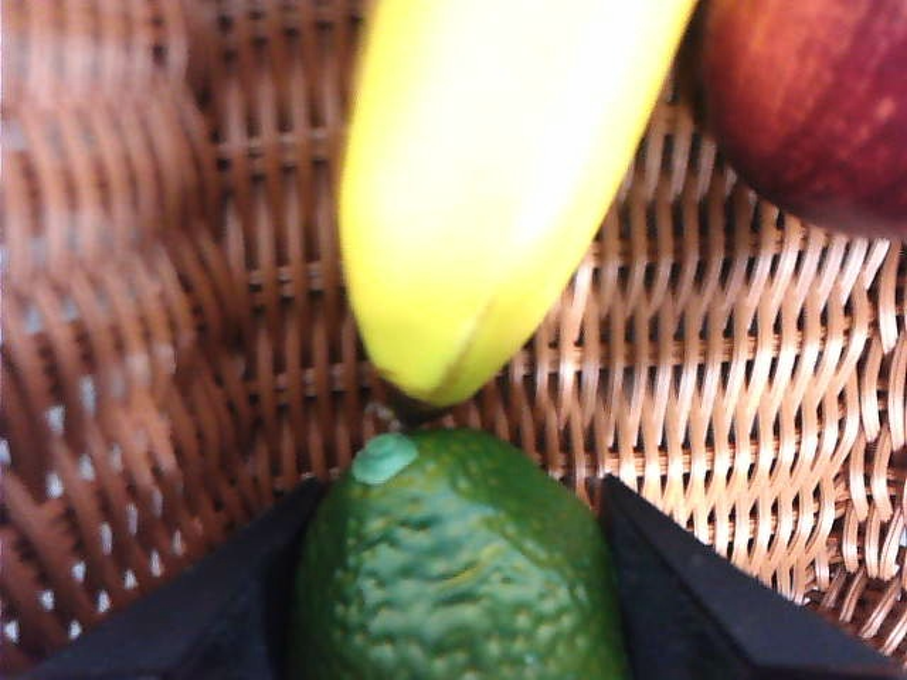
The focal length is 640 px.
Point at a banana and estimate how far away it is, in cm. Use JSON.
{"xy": [502, 112], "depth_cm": 7.6}
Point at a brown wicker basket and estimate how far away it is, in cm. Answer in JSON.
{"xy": [716, 361], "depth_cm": 13.2}
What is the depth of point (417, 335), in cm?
8.9
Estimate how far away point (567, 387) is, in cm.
13.0
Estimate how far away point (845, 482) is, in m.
0.144
